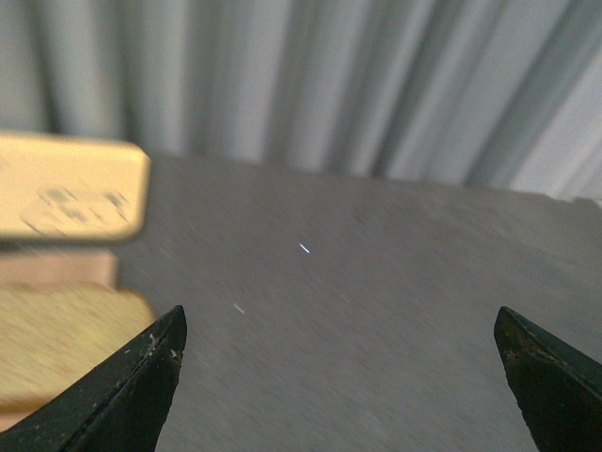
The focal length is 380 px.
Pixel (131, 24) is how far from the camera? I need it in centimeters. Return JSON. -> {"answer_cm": 55.0}
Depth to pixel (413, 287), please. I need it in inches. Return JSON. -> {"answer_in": 20.0}
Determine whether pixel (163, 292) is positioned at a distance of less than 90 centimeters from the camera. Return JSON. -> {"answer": true}
